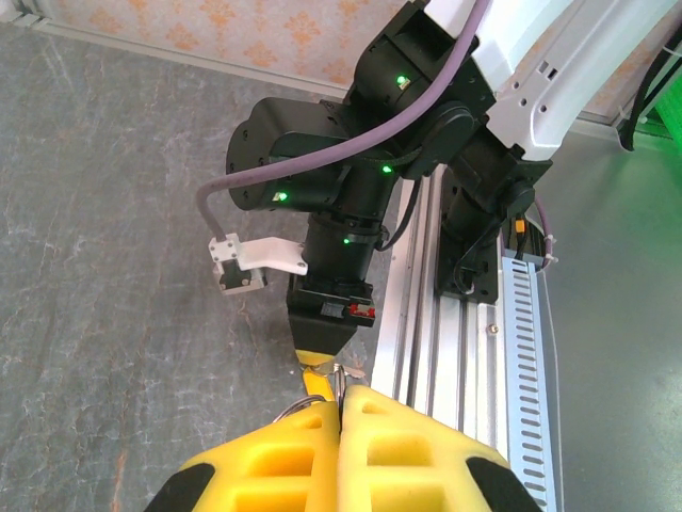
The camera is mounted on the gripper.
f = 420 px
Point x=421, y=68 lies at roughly 23.8 cm from the camera.
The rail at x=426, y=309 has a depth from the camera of 45.1 cm.
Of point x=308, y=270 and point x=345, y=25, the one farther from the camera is point x=345, y=25.
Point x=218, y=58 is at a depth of 74.9 cm.
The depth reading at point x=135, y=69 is 62.5 cm.
